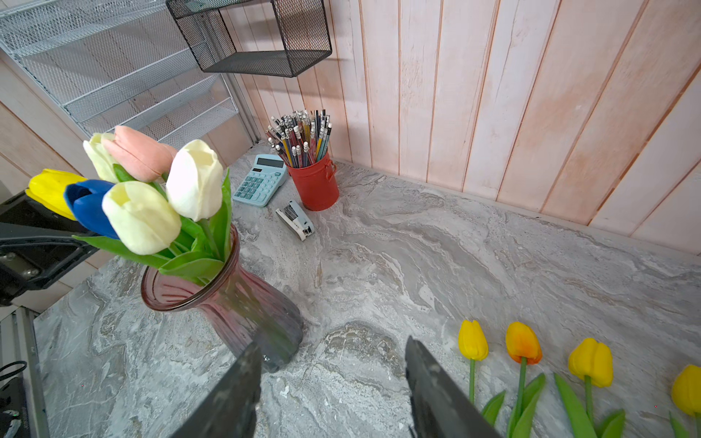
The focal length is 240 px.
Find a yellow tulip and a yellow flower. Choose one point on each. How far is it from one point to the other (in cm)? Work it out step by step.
Yellow tulip: pixel (473, 345), depth ≈ 30.0 cm
Yellow flower: pixel (590, 358), depth ≈ 26.6 cm
Gap in the image plane ≈ 10.9 cm
Depth gap = 30.0 − 26.6 = 3.4 cm
Distance = √(gap in the image plane² + depth gap²) = √(10.9² + 3.4²) = 11.4 cm
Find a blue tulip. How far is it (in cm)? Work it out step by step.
Position in the image: (84, 198)
Edges: (88, 179), (92, 231)
Size in the image = √((92 − 88)² + (231 − 179)²) = 52 px
Real size ≈ 3.7 cm
Depth = focal length × real size ÷ size in the image = 240 × 3.7 ÷ 52 = 17.1 cm
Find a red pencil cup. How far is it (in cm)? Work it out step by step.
Position in the image: (315, 178)
Edges: (297, 191), (335, 178)
Size in the image = √((335 − 297)² + (191 − 178)²) = 40 px
Real size ≈ 8.5 cm
Depth = focal length × real size ÷ size in the image = 240 × 8.5 ÷ 40 = 51.0 cm
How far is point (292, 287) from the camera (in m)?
0.449
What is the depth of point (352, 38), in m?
0.477
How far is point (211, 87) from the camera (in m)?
0.702
